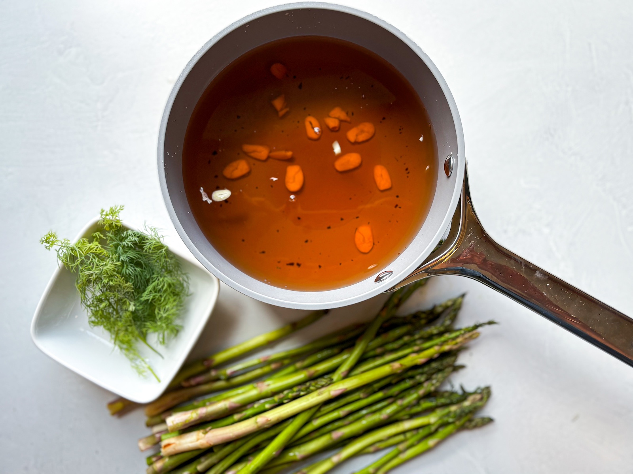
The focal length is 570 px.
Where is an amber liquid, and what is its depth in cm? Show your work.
Location: (325, 192)
Endpoints: (297, 289), (323, 38)
Span in pixels = sqrt((323 - 297)**2 + (289 - 38)**2) = 252 px
True span ~ 15.2 cm
Depth = focal length * true span / span in pixels = 570 * 15.2 / 252 = 34.4 cm
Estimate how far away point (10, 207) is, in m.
0.380
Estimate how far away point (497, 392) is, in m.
0.389
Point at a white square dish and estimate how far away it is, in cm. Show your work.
Location: (97, 343)
Endpoints: (31, 335), (201, 331)
Span in pixels = sqrt((201 - 31)**2 + (335 - 331)**2) = 170 px
True span ~ 10.9 cm
Depth = focal length * true span / span in pixels = 570 * 10.9 / 170 = 36.5 cm
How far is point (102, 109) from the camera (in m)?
0.375
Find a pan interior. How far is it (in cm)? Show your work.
Location: (333, 29)
Endpoints: (161, 132), (462, 143)
Span in pixels = sqrt((462 - 161)**2 + (143 - 132)**2) = 301 px
True span ~ 16.7 cm
Depth = focal length * true span / span in pixels = 570 * 16.7 / 301 = 31.6 cm
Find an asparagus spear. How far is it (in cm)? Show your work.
Location: (303, 402)
Endpoints: (164, 452), (478, 333)
Span in pixels = sqrt((478 - 164)**2 + (452 - 333)**2) = 336 px
True span ~ 21.8 cm
Depth = focal length * true span / span in pixels = 570 * 21.8 / 336 = 37.0 cm
